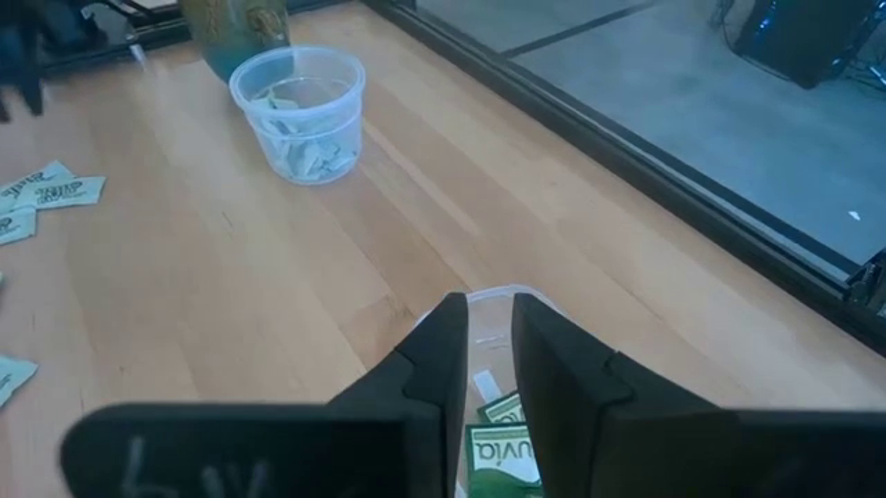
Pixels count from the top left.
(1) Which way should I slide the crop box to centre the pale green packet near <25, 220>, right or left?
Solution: Left.
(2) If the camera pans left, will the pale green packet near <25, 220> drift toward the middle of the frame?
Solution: Yes.
